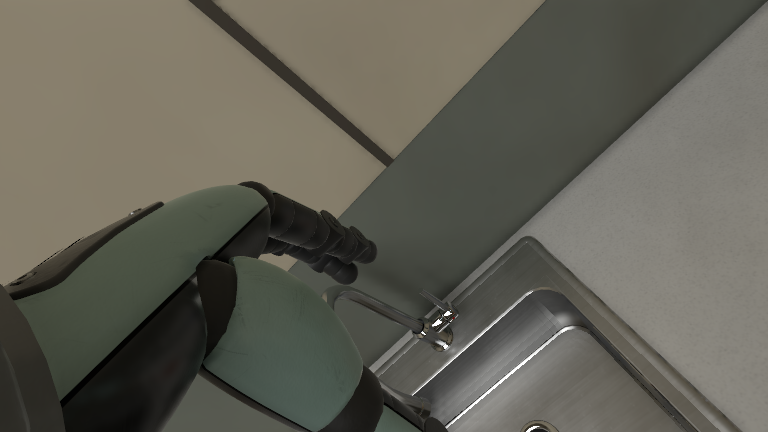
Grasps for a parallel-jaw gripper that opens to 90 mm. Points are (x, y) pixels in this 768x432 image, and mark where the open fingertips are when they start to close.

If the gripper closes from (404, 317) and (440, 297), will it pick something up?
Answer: Yes

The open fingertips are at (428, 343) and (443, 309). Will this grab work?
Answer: No

